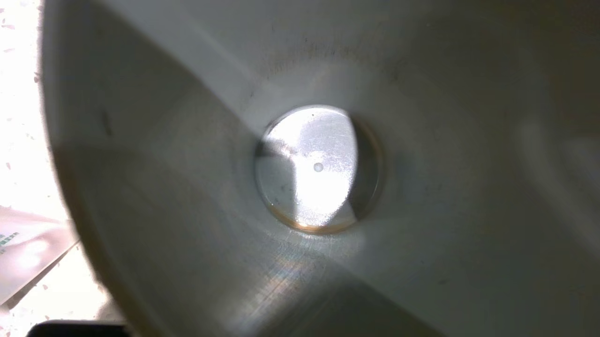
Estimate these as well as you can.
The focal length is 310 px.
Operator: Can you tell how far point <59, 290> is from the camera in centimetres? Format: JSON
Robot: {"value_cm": 12.3}
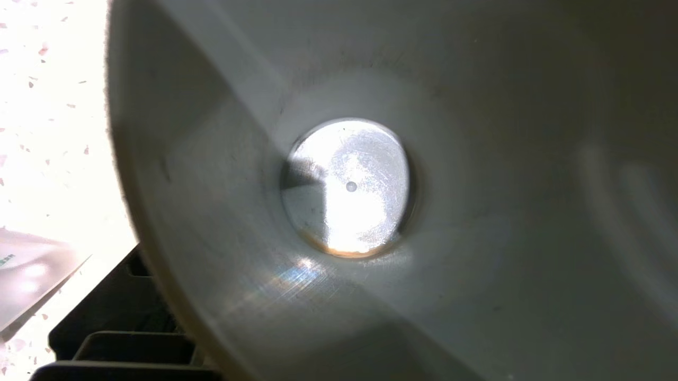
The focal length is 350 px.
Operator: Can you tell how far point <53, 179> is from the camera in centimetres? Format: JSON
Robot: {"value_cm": 12.9}
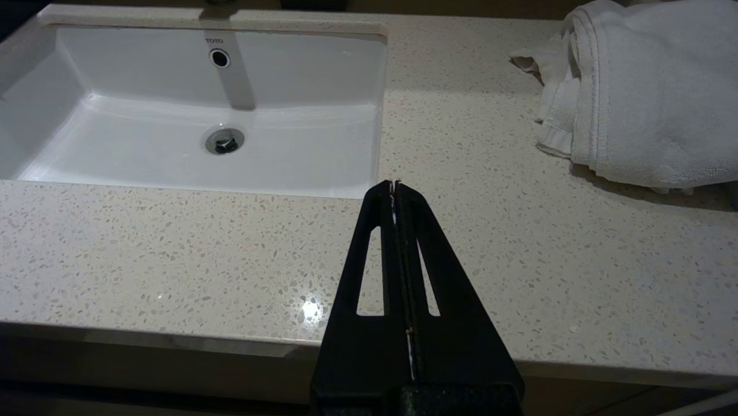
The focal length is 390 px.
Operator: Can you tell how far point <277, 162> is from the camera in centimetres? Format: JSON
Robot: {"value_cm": 52.4}
